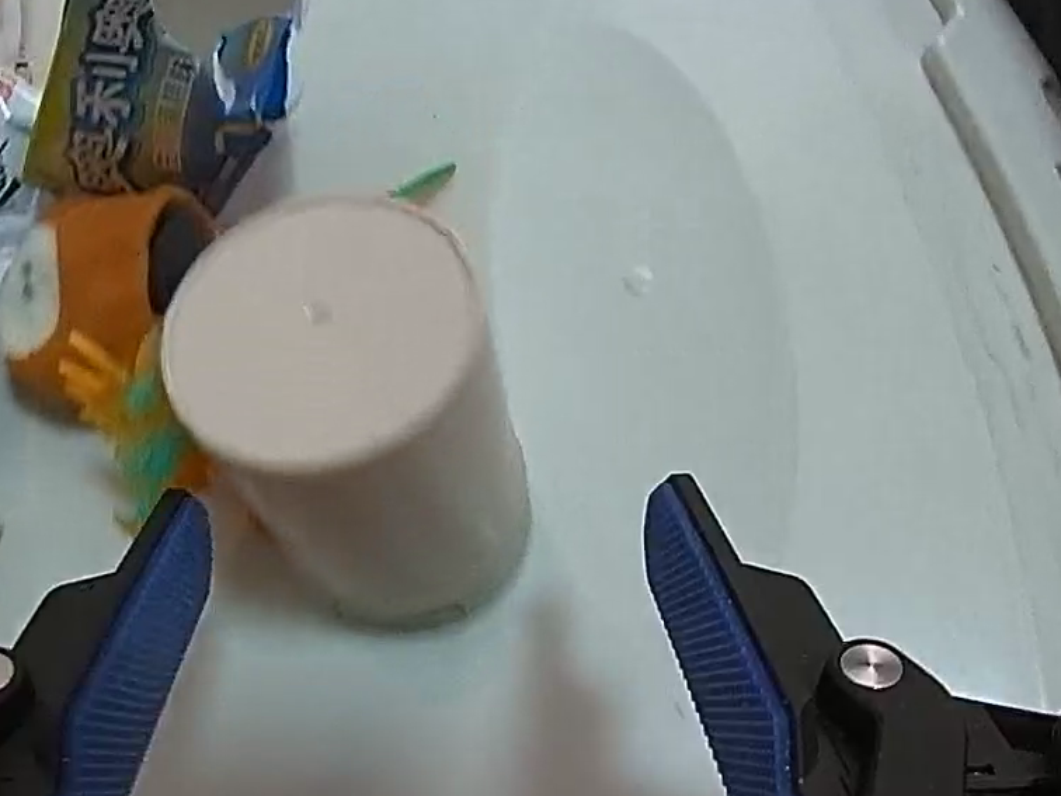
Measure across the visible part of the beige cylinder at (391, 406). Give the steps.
True size ~ 4.2 cm
Edge pixels: (203, 453), (502, 379)
Size in pixels = sqrt((502 - 203)**2 + (453 - 379)**2) = 308 px
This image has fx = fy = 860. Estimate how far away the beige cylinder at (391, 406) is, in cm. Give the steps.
Distance = focal length * true size / size in pixels = 860 * 4.2 / 308 = 11.7 cm
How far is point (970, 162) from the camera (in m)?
0.212
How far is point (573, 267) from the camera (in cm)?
20.7
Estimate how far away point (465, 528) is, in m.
0.133
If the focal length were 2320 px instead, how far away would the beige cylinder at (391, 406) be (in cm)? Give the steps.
Distance = focal length * true size / size in pixels = 2320 * 4.2 / 308 = 31.6 cm
